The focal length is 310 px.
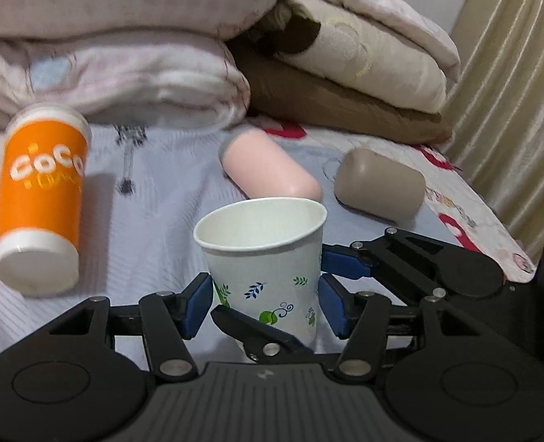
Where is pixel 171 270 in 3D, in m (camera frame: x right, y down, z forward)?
(-0.071, 0.035, 0.207)

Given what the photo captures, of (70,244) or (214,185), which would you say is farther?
(214,185)

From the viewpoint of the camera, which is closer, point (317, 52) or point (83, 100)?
point (83, 100)

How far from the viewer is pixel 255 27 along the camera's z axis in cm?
49.0

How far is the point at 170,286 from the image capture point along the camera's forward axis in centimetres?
19.8

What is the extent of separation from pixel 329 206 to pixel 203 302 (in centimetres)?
26.0

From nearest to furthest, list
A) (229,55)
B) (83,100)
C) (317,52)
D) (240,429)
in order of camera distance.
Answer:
(240,429)
(83,100)
(229,55)
(317,52)

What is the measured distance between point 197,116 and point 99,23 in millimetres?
180

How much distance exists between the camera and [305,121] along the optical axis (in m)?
0.57

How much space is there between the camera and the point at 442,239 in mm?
409

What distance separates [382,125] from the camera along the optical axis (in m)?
0.64

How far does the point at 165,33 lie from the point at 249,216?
0.28 metres

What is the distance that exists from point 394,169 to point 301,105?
0.26 metres

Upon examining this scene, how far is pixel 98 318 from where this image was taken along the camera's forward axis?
79 mm

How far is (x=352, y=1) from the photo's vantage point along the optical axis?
0.45 meters

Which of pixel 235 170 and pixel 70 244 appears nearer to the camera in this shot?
pixel 70 244

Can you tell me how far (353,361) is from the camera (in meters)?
0.06

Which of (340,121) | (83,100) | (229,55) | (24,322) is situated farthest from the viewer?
(340,121)

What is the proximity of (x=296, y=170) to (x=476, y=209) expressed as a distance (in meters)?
0.59

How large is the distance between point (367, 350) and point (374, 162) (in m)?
0.31

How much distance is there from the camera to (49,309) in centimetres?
15.6

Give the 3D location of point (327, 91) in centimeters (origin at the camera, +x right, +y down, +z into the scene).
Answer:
(10.8, -24.8, 54.5)

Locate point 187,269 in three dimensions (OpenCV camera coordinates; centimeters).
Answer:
(-6.4, 3.7, 22.4)
